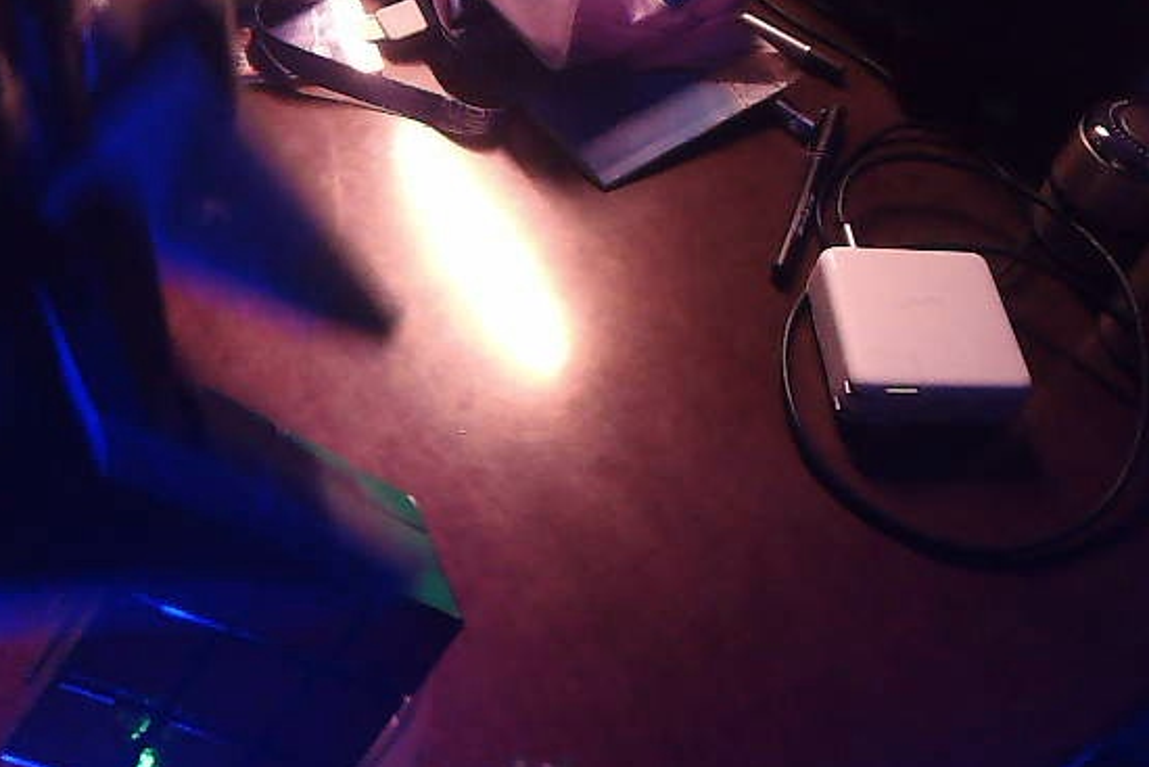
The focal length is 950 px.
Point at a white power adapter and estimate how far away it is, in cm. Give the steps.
Position in the image: (916, 335)
Edge pixels: (818, 336), (1014, 332)
Span in the image = √((1014 - 818)² + (336 - 332)²) = 196 px
Physical span ≈ 8.3 cm
Depth = focal length × physical span / span in the image = 950 × 8.3 / 196 = 40.2 cm
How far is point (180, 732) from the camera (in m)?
0.174
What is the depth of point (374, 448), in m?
0.361
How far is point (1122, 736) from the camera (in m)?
0.345
